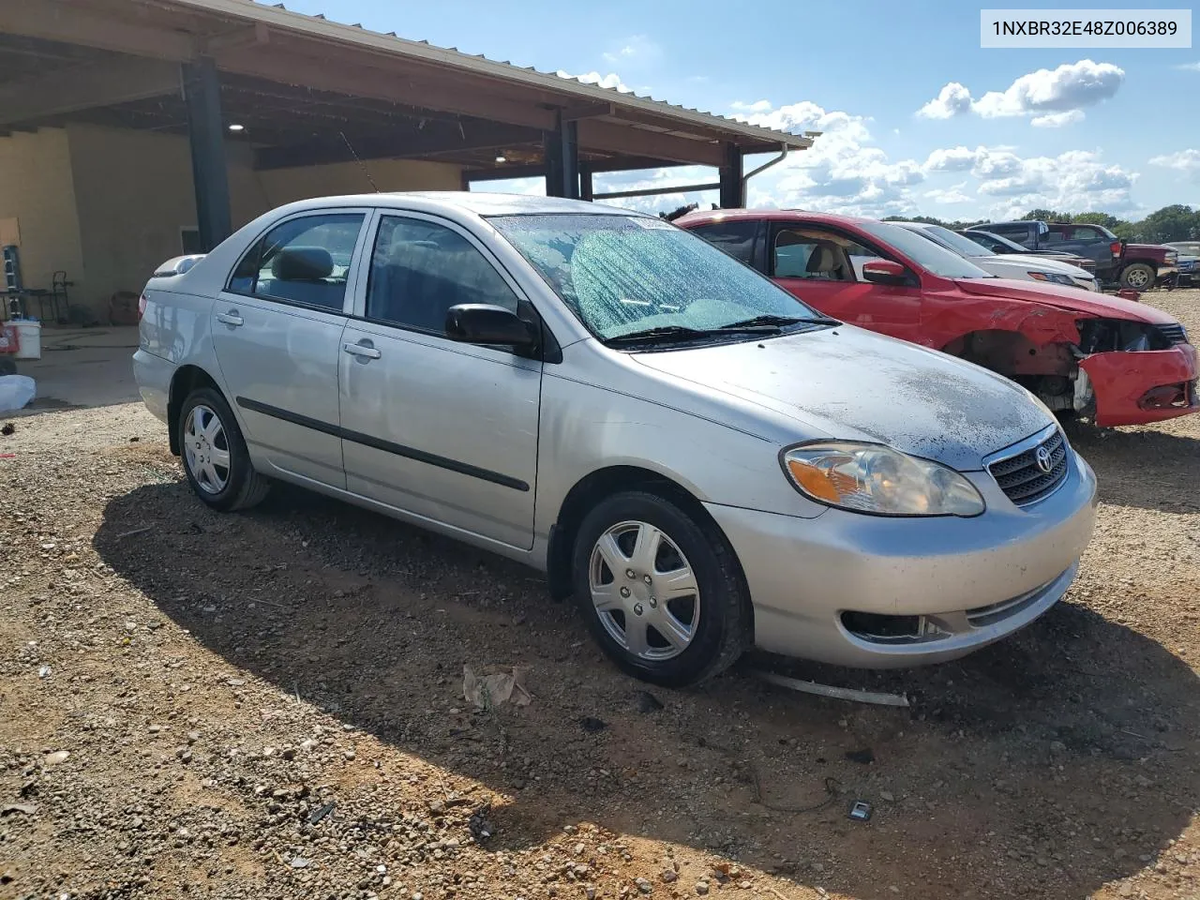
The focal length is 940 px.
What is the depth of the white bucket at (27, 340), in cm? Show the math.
Edges: (25, 319), (25, 360)
Real size ≈ 39.9 cm
Size in pixels = 360 - 319 = 41 px
Distance = focal length * real size / size in pixels = 940 * 39.9 / 41 = 914.8 cm
